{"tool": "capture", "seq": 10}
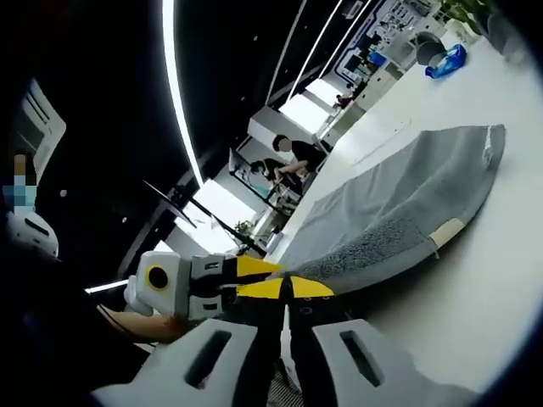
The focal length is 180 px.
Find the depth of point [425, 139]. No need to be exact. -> approx. 23 centimeters
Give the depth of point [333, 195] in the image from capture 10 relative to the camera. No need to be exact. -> approx. 58 centimeters
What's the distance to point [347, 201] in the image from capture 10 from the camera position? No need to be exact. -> approx. 44 centimeters
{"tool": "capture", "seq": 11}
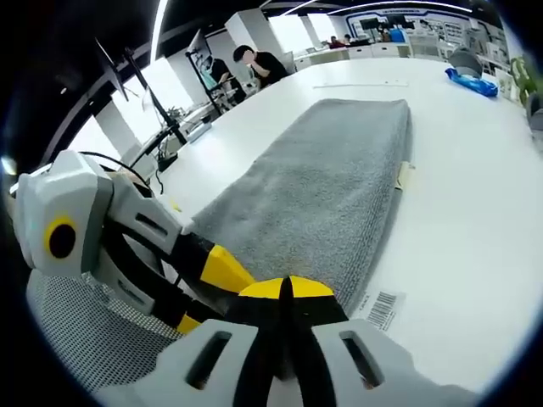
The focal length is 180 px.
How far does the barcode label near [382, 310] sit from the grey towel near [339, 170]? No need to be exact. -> approx. 13 centimeters
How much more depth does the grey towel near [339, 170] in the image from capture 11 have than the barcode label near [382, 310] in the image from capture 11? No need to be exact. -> approx. 8 centimeters
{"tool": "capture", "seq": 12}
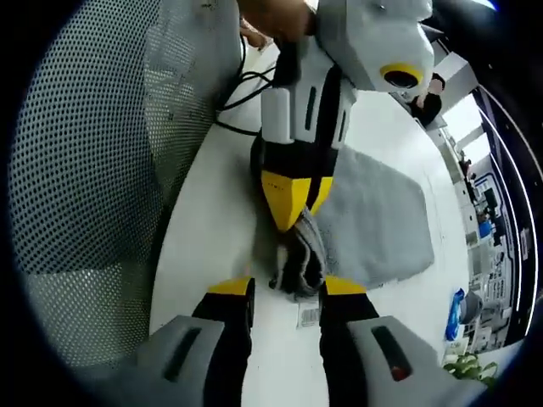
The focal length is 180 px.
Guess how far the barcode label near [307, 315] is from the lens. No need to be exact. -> approx. 13 centimeters
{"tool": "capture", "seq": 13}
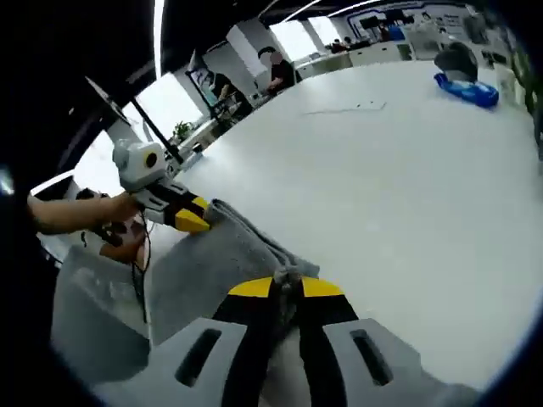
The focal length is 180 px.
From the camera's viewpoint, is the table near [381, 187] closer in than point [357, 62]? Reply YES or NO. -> YES
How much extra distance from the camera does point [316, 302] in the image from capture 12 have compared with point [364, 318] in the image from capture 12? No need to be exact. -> approx. 8 centimeters
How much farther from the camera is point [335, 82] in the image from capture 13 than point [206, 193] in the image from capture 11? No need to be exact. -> 32 centimeters
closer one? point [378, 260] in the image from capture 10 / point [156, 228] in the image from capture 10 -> point [378, 260] in the image from capture 10
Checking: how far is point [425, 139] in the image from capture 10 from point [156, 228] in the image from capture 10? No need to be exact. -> approx. 507 centimeters
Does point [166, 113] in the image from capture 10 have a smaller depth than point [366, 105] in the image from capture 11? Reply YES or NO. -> NO
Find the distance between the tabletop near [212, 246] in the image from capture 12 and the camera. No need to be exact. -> approx. 13 centimeters
